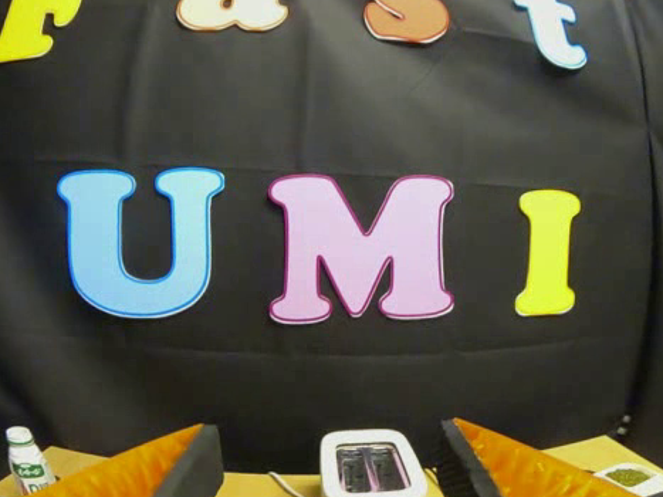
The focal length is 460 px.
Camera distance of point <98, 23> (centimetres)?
75 cm

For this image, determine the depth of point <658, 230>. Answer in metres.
0.84 m

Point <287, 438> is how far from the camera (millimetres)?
834 mm

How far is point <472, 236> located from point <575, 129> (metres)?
0.36 m

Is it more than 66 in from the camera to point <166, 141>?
no

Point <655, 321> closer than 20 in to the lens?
no

